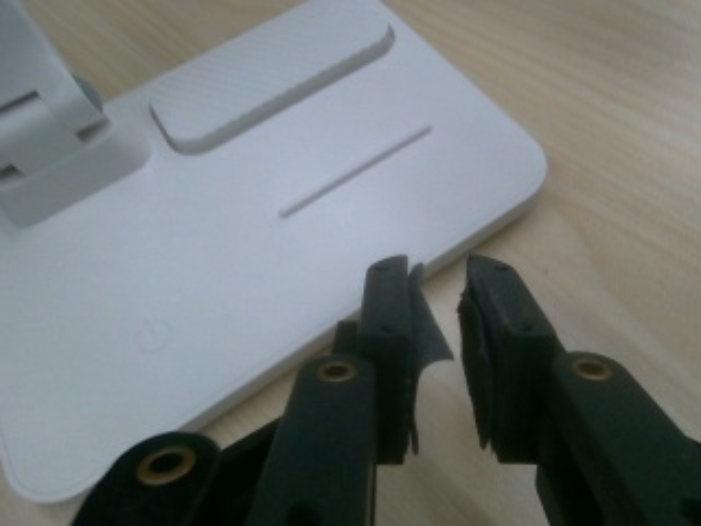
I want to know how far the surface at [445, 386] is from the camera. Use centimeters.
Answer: 11.5 cm
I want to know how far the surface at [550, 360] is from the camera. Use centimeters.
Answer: 7.1 cm
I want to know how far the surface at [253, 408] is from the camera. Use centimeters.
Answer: 12.5 cm
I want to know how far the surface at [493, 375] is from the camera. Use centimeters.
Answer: 7.5 cm
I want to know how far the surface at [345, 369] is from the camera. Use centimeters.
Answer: 7.2 cm
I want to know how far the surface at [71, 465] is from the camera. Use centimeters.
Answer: 12.4 cm
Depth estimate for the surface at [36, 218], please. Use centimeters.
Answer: 17.4 cm
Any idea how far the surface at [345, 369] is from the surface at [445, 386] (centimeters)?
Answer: 5.2 cm
